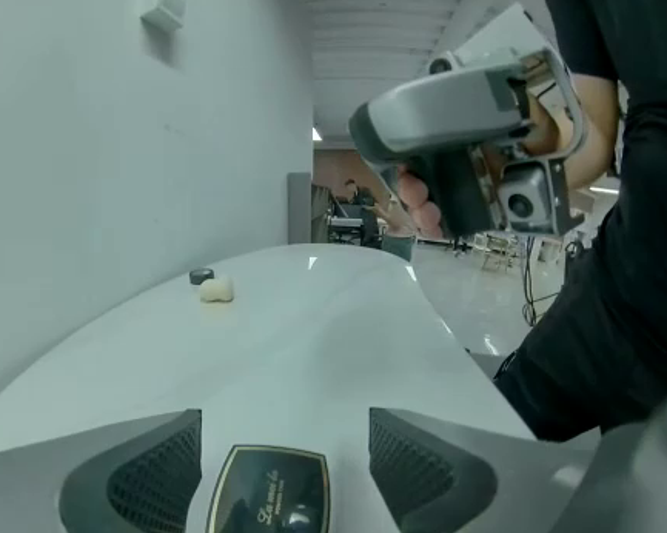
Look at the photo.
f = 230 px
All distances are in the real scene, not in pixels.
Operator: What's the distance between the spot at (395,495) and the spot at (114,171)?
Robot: 49.4 cm
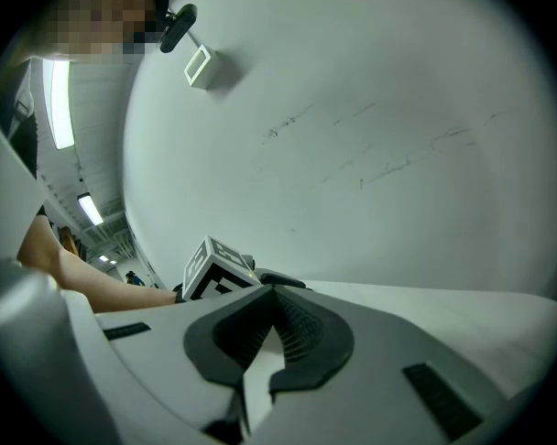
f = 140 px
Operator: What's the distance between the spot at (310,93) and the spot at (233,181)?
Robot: 24.4 cm
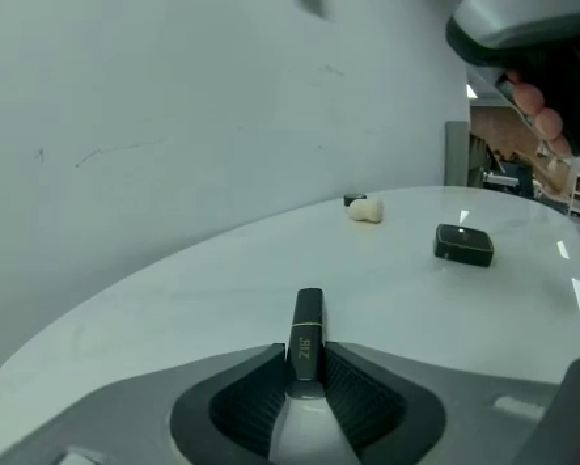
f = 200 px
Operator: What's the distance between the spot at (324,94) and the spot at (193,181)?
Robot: 34.7 cm
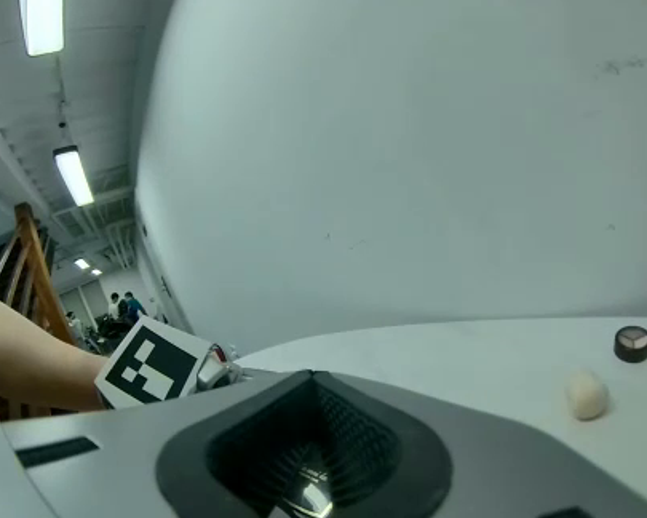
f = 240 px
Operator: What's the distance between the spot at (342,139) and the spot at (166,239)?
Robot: 189.0 cm
